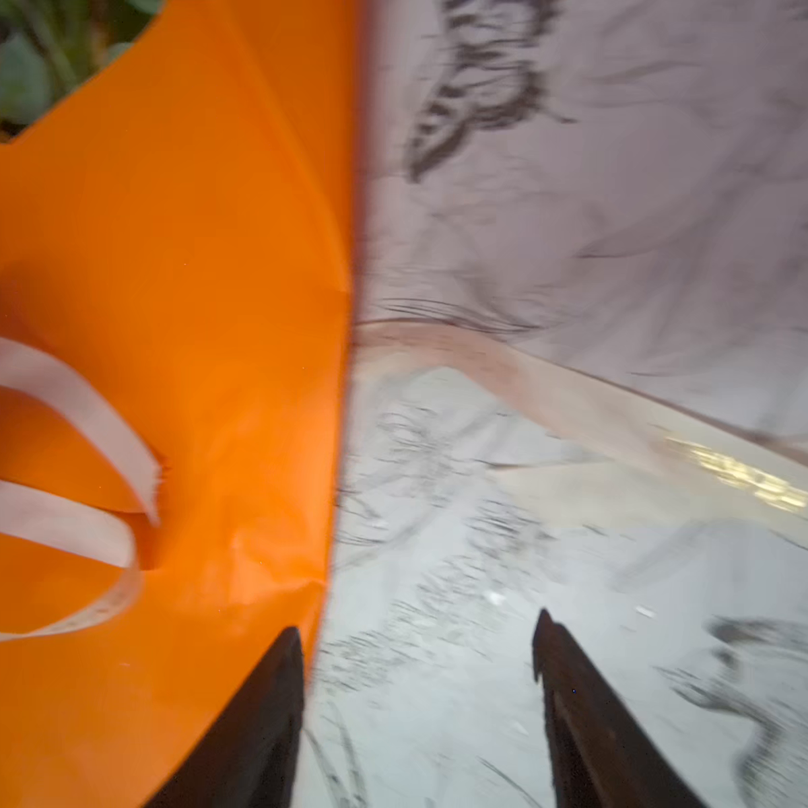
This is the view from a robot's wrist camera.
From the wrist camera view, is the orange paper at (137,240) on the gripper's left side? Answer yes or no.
yes
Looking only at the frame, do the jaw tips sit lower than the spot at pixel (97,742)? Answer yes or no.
no
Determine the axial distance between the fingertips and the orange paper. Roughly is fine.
149 mm
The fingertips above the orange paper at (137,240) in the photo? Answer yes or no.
no
